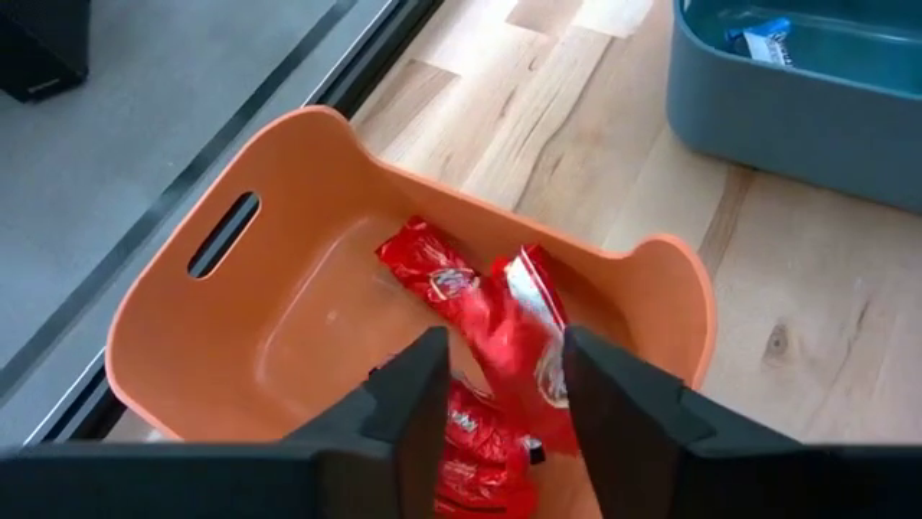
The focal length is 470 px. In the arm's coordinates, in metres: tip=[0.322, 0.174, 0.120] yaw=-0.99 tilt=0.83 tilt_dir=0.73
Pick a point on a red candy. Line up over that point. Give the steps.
Red candy: at (520, 339)
Going straight down, the gripper lands at: (526, 406)
Offset right in the image ≈ 0.000 m
Offset up in the image ≈ 0.026 m
Image right, in the arm's axes = (cos(yaw), sin(yaw)) = (cos(-0.99), sin(-0.99)) = (0.549, -0.836)
Image up, in the arm's axes = (-sin(yaw), cos(yaw)) = (0.836, 0.549)
Move = offset right · image right + offset up · image up = 0.000 · (0.549, -0.836) + 0.026 · (0.836, 0.549) = (0.022, 0.014) m
Goal = tip + move = (0.322, 0.174) + (0.022, 0.014) = (0.344, 0.188) m
Length of the move = √(0.022² + 0.014²) = 0.026 m
Lined up already (within 0.02 m)? 0.026 ≥ 0.02, so no
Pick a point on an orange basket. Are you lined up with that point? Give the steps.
Orange basket: at (274, 302)
Going straight down, the gripper lands at: (526, 406)
Offset right in the image ≈ -0.129 m
Offset up in the image ≈ 0.062 m
Image right, in the arm's axes = (cos(yaw), sin(yaw)) = (cos(-0.99), sin(-0.99)) = (0.549, -0.836)
Image up, in the arm's axes = (-sin(yaw), cos(yaw)) = (0.836, 0.549)
Move = offset right · image right + offset up · image up = -0.129 · (0.549, -0.836) + 0.062 · (0.836, 0.549) = (-0.019, 0.142) m
Goal = tip + move = (0.322, 0.174) + (-0.019, 0.142) = (0.303, 0.316) m
Length of the move = √((-0.019)² + 0.142²) = 0.143 m
Lined up (within 0.02 m)? 0.143 ≥ 0.02, so no
